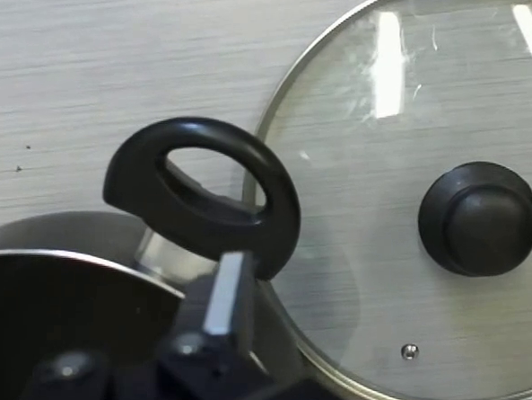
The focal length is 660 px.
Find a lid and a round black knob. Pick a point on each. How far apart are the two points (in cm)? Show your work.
Lid: pixel (478, 129), depth ≈ 36.7 cm
Round black knob: pixel (478, 204), depth ≈ 33.1 cm
Offset across the image ≈ 4.3 cm
Depth offset = 36.7 - 33.1 = 3.6 cm
Distance = sqrt(offset across the image^2 + depth offset^2) = sqrt(4.3^2 + 3.6^2) = 5.6 cm
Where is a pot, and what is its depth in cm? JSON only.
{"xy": [64, 282], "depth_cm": 38.5}
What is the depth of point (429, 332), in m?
0.392
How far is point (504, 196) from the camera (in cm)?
33.0
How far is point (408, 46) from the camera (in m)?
0.359
